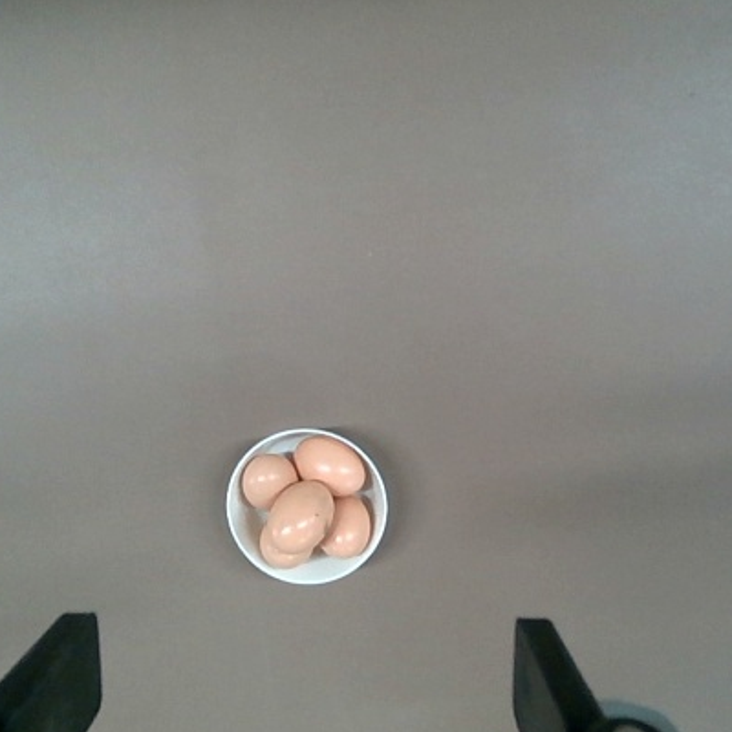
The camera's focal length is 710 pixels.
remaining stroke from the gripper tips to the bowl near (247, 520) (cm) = 37
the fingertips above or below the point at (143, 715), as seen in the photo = above
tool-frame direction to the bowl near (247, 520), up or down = down
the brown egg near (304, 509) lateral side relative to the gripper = left
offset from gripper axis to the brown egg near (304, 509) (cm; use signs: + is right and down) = -2, 7
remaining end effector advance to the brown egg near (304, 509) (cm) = 33
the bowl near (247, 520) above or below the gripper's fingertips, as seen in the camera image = above
